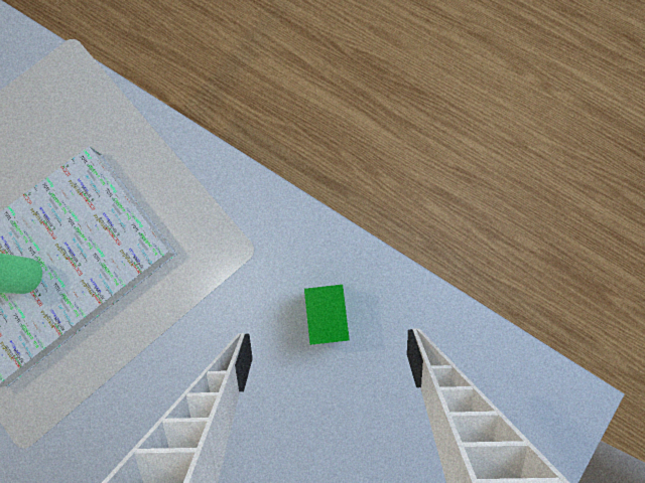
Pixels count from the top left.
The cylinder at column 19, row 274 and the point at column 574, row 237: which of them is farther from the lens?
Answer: the point at column 574, row 237
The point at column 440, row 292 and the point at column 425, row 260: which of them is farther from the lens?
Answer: the point at column 425, row 260
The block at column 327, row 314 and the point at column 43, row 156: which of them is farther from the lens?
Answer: the point at column 43, row 156
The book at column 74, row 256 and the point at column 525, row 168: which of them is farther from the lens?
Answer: the point at column 525, row 168
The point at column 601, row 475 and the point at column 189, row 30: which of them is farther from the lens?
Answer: the point at column 189, row 30
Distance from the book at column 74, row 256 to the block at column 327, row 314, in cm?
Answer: 29.1 cm
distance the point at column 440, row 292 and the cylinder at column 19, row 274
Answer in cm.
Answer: 44.8 cm
